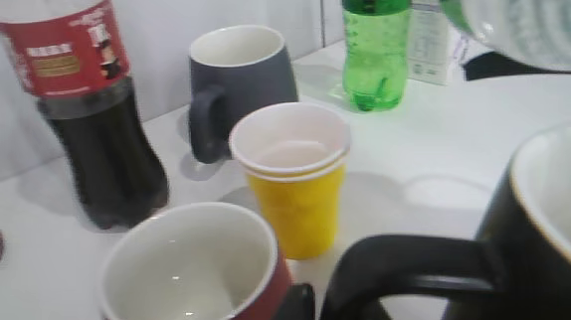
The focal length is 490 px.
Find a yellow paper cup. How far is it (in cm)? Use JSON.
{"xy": [293, 181], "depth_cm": 26.9}
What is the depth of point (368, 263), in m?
0.092
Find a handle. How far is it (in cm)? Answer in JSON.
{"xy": [398, 286], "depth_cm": 8.8}
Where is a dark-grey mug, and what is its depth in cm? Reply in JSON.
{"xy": [240, 81], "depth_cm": 36.4}
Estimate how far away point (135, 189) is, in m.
0.335
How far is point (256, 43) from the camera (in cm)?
41.6
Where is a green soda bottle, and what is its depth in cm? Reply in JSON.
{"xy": [377, 33], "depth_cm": 40.7}
